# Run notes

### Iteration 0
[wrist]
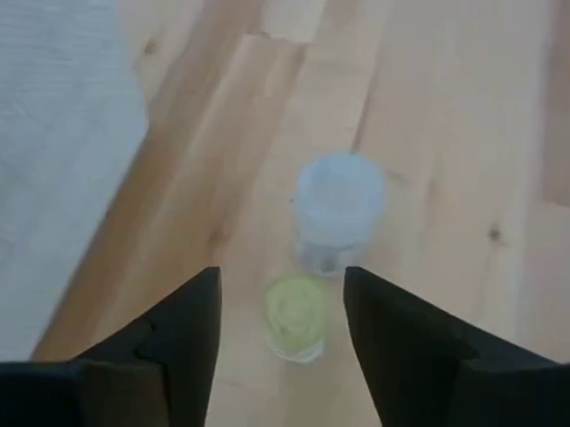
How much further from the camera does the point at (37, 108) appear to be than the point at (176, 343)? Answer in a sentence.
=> Along the depth axis, the point at (37, 108) lies beyond the point at (176, 343) by 2.6 inches.

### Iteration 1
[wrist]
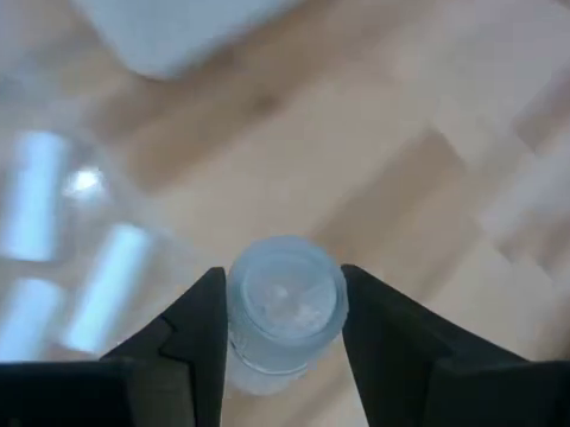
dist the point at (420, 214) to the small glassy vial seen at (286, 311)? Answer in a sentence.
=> Measured in 3D, the distance from the point at (420, 214) to the small glassy vial seen at (286, 311) is 11.0 inches.
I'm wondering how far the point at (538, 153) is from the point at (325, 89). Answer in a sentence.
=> In the real scene, the point at (325, 89) and the point at (538, 153) are separated by 9.8 inches, point to point.
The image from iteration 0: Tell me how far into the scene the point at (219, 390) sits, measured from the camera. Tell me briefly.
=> The point at (219, 390) sits 6.4 inches from the camera.
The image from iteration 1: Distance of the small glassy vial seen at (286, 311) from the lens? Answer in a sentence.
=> In camera coordinates, the small glassy vial seen at (286, 311) has a depth of 3.7 inches.
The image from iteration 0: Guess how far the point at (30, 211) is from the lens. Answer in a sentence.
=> The camera sees the point at (30, 211) at a depth of 5.5 inches.
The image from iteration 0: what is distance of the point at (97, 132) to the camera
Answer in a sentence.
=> Seen from the camera, the point at (97, 132) lies at a depth of 6.7 inches.
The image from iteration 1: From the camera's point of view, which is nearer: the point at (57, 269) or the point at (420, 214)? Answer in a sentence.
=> Between the point at (57, 269) and the point at (420, 214), the one closer to the camera is the point at (57, 269).
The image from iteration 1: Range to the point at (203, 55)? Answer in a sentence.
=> The distance from the camera to the point at (203, 55) is 11.5 inches.
